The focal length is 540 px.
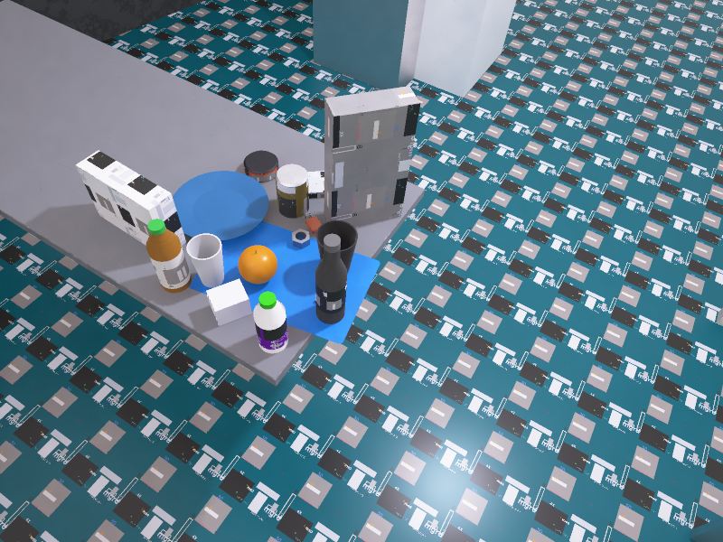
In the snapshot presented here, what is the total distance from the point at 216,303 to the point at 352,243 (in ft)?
1.000

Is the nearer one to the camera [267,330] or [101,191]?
[267,330]

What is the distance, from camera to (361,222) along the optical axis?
126.5 centimetres

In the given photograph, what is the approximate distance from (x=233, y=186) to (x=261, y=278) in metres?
0.319

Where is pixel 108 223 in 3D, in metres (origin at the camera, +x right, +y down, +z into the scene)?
(-0.577, -0.108, 1.229)

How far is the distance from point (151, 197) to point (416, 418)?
125.7cm

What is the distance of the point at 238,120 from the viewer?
4.843 feet

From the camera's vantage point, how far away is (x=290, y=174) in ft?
3.945

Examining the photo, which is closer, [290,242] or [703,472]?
[290,242]

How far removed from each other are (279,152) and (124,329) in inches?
43.82

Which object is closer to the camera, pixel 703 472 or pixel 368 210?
pixel 368 210

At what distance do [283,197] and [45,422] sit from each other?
130.2 cm

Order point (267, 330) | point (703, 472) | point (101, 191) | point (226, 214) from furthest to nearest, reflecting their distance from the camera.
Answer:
point (703, 472) → point (226, 214) → point (101, 191) → point (267, 330)

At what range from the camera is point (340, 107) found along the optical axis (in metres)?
1.017

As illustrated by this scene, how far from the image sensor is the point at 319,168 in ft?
4.529

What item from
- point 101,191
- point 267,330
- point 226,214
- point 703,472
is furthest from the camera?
point 703,472

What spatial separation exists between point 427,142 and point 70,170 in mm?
1926

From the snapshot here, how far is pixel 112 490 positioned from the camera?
1730mm

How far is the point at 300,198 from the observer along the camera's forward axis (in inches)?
48.08

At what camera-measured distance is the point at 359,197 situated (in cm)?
119.4

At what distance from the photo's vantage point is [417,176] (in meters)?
2.700

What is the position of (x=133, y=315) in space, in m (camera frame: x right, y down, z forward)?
(-0.900, 0.176, 2.122)

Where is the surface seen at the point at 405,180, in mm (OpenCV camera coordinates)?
(98, -202, 1198)
